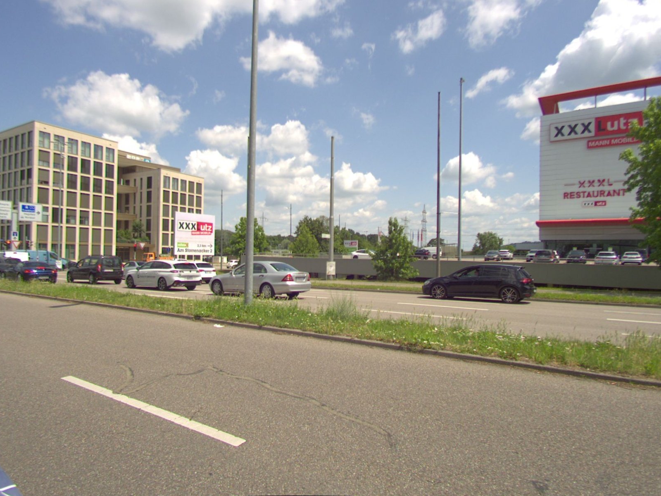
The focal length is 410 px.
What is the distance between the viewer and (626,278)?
25032 millimetres

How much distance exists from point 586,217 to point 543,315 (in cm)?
7014

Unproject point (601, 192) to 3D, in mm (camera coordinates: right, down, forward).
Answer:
(43909, -8793, 70441)

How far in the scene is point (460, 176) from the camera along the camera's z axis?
30.3m

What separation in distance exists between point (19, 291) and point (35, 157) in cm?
7711

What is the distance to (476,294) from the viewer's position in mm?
16411

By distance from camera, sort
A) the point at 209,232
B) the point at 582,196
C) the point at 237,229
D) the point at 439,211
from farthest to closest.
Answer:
the point at 582,196 → the point at 237,229 → the point at 209,232 → the point at 439,211

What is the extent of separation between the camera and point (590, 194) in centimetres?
7119

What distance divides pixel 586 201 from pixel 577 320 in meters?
71.3

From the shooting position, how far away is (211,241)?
4385 cm

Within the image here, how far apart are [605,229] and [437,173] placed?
5879 cm

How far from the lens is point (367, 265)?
110 feet

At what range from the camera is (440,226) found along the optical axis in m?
25.2

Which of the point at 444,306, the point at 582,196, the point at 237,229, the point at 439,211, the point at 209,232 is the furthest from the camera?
the point at 582,196

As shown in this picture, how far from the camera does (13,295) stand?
564 inches

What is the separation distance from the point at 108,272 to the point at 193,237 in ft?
62.8

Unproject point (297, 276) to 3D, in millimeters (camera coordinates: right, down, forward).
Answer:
(-1230, 1012, 15077)

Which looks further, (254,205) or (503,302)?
(503,302)

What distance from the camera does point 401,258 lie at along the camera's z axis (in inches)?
1068

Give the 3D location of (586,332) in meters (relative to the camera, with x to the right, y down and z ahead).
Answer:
(5.15, 1.65, 8.73)

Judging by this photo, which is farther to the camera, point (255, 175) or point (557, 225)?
point (557, 225)

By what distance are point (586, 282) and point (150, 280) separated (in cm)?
2487

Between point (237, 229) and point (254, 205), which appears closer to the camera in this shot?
point (254, 205)
